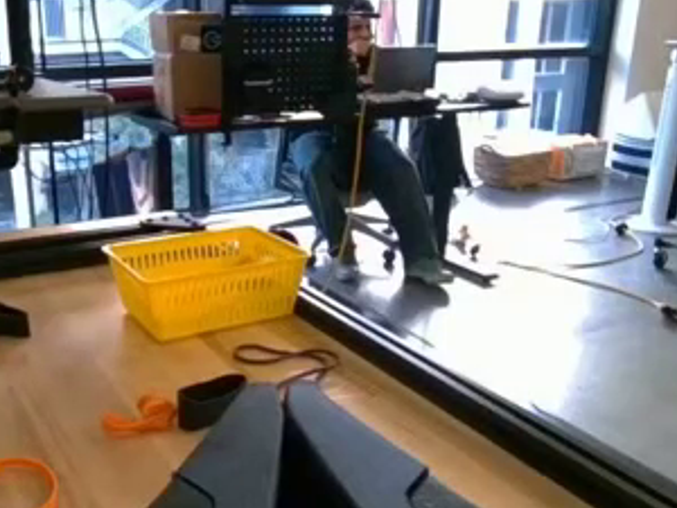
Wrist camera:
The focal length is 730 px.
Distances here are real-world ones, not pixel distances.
What's the straight distance from the spot at x=258, y=163 over to the spot at x=619, y=111?
Answer:
~285.4 cm.
Estimate the real-world distance between the spot at x=116, y=333 and the spot at x=235, y=64.
Answer:
~193.7 cm.
How far does the camera sit from the spot at x=235, y=64?
Answer:
~239.1 cm.
dist the spot at x=75, y=463 to the spot at x=14, y=504?
Answer:
~4.7 cm.
